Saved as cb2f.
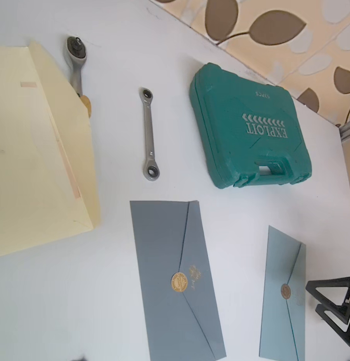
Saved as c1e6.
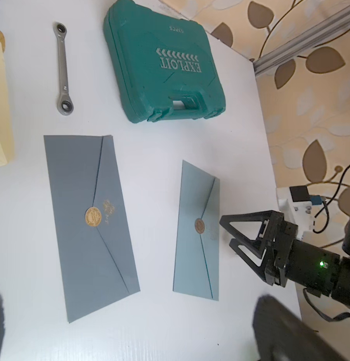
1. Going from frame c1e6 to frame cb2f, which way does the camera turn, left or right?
Left
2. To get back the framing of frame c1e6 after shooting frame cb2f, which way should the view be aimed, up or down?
Down
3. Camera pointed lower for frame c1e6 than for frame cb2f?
Yes
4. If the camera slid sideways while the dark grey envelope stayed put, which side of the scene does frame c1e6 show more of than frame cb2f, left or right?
Right
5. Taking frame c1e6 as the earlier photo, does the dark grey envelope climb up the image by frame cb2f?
No
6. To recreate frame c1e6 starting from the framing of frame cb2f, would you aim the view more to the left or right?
Right
